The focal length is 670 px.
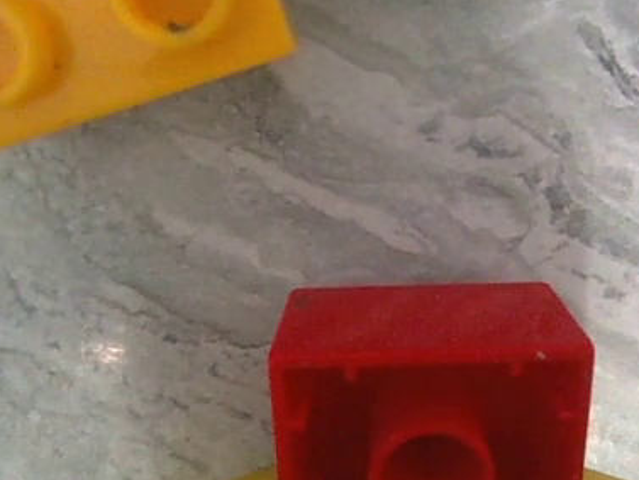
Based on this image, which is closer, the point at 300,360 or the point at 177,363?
the point at 300,360

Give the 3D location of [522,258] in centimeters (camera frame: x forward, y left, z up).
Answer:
(8.5, -2.7, -0.2)

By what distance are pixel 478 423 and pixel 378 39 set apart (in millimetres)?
45

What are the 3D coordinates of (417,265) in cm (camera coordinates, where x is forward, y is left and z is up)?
(8.5, -1.3, -0.3)

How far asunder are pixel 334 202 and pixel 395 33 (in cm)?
2.1

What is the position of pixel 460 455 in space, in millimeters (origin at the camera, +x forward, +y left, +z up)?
(70, -15, -23)

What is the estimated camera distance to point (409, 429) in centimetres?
6.5

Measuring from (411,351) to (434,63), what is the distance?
1.37 inches

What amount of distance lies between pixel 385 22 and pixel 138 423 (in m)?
0.060

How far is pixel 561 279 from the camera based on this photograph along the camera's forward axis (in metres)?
0.086

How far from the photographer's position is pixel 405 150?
0.266 feet

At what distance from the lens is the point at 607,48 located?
78mm

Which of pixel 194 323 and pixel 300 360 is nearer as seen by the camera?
pixel 300 360

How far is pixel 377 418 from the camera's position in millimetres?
71

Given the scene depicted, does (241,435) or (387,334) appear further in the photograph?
(241,435)

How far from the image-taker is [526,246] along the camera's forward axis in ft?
0.277

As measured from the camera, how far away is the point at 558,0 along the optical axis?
0.076 metres

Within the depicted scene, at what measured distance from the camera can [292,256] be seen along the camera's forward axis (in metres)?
0.085

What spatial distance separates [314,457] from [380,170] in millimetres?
35

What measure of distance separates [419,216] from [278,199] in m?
0.018

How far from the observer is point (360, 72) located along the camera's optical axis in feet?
0.258
